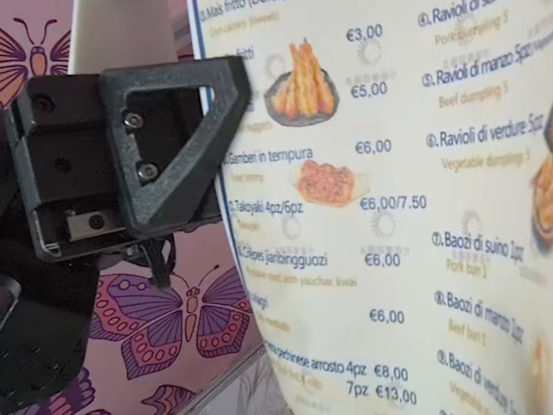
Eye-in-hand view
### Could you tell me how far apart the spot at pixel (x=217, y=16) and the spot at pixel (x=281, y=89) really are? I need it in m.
0.040m

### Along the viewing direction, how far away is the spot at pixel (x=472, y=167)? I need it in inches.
Depth: 5.0in.

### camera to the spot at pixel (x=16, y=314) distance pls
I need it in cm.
Estimated at 33.1cm.

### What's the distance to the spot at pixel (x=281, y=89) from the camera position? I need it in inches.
The camera is 7.7in from the spot at pixel (x=281, y=89).

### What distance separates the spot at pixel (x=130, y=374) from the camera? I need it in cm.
Its depth is about 86.1cm.

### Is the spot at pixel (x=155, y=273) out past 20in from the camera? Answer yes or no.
no

